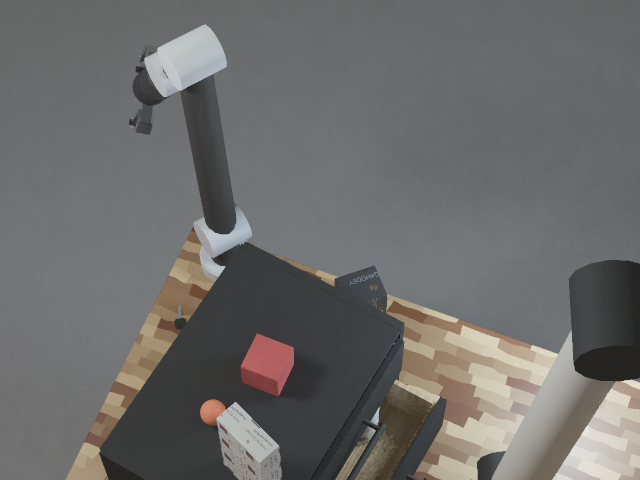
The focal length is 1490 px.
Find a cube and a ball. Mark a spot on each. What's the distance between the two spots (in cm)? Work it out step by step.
Cube: at (267, 364), depth ≈ 222.2 cm
Ball: at (211, 411), depth ≈ 221.0 cm
Gap in the image plane ≈ 10.7 cm
Depth gap = 222.2 - 221.0 = 1.2 cm
Straight-line distance = sqrt(gap in the image plane^2 + depth gap^2) = sqrt(10.7^2 + 1.2^2) = 10.8 cm
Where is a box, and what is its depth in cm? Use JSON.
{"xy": [247, 447], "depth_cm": 203.3}
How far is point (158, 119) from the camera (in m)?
3.756
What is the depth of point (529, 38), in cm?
387.4
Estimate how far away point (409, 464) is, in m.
2.367
